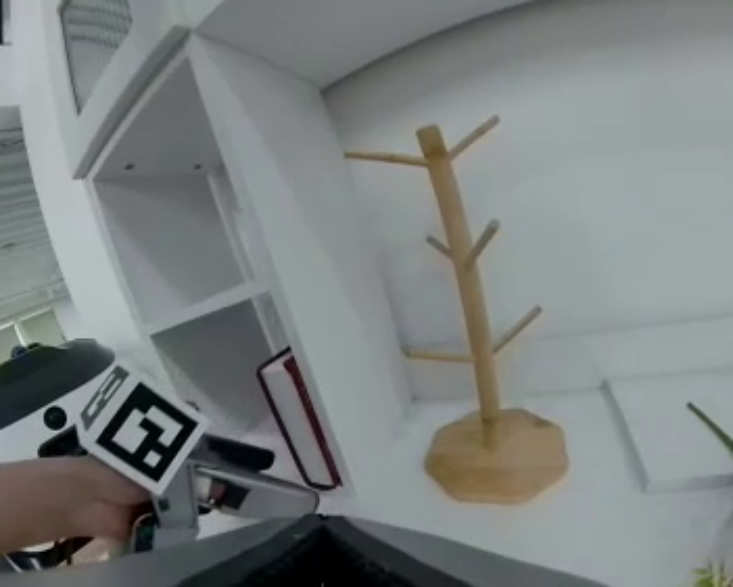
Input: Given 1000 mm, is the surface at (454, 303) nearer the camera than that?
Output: yep
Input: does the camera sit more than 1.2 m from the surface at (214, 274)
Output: nope
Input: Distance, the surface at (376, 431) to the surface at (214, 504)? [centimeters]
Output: 21.7 cm
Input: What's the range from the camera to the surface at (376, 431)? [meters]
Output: 0.365 m
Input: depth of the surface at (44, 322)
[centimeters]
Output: 428.5 cm
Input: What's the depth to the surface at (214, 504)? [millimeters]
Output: 198 mm
